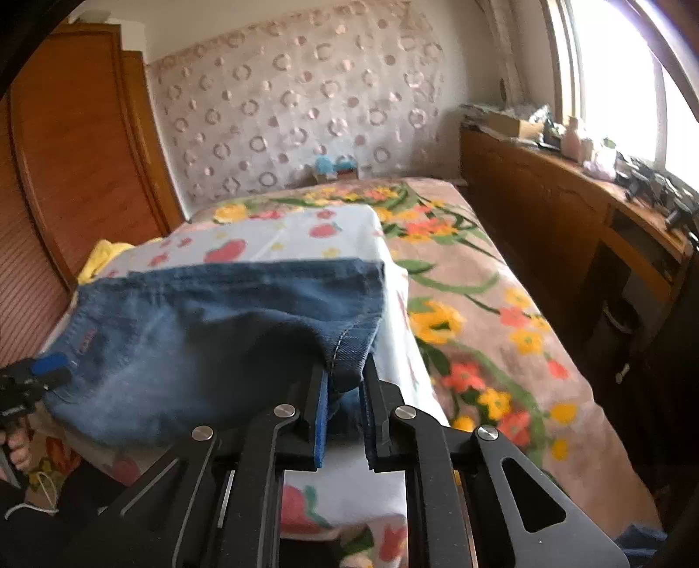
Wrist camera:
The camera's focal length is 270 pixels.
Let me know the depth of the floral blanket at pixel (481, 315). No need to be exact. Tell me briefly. That's 0.56 m.
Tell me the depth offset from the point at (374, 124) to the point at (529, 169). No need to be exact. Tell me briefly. Around -0.71 m, I think.
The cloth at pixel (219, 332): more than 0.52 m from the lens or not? Nope
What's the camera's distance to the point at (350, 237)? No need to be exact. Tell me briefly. It's about 0.38 m away.
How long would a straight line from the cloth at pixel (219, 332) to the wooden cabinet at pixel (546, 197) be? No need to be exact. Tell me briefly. Around 1.36 m, point to point.
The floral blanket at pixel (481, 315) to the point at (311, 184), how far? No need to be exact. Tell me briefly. Close to 1.81 m.
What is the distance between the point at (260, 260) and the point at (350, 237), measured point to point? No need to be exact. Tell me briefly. approx 0.13 m
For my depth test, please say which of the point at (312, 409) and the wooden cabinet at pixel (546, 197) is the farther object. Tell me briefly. The farther one is the wooden cabinet at pixel (546, 197).
